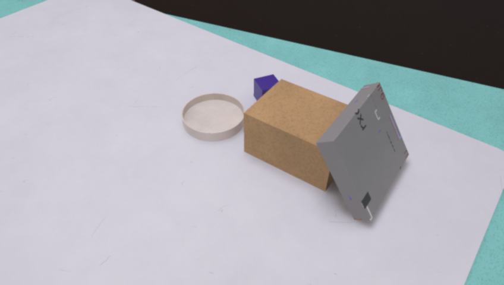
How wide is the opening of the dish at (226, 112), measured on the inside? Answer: 60 mm
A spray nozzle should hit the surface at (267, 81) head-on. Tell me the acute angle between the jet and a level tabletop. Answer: 90°
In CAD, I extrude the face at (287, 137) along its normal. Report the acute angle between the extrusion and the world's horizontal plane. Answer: 0°
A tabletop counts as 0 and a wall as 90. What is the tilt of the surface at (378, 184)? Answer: 56°
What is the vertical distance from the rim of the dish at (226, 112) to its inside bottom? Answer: 8 mm
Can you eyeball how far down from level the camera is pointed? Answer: 44°
